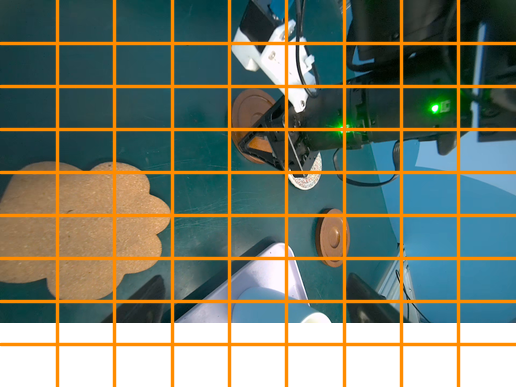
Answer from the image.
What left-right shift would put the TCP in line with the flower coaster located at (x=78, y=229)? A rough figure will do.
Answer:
For the flower coaster located at (x=78, y=229): 150mm left.
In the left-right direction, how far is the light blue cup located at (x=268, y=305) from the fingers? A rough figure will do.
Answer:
17mm right, approximately.
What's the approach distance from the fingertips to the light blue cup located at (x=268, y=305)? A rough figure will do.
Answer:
About 61mm, forward only.
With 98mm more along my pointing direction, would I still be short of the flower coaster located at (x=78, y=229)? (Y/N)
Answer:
N
